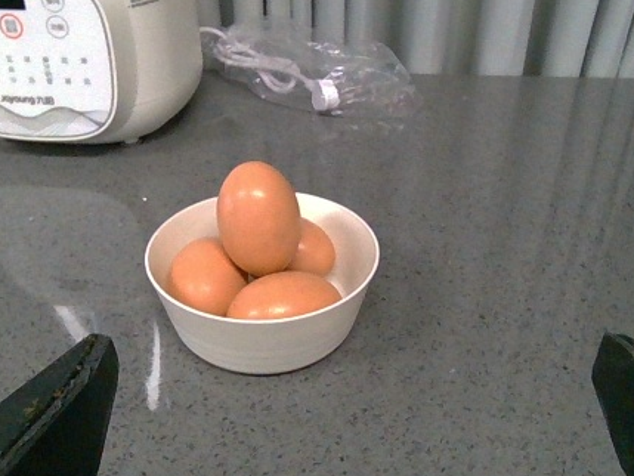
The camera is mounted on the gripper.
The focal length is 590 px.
(1) Depth to the spot at [65, 423], please. [centimeters]
Solution: 8.2 cm
(2) What's the difference between how far the spot at [593, 286] is and how far the spot at [305, 430] is from the camera? [centimeters]
Solution: 9.4 cm
(3) Locate a cream bowl and estimate the distance from the camera (centimeters). If it isn't there, say not visible.
Solution: [266, 352], 27.2 cm
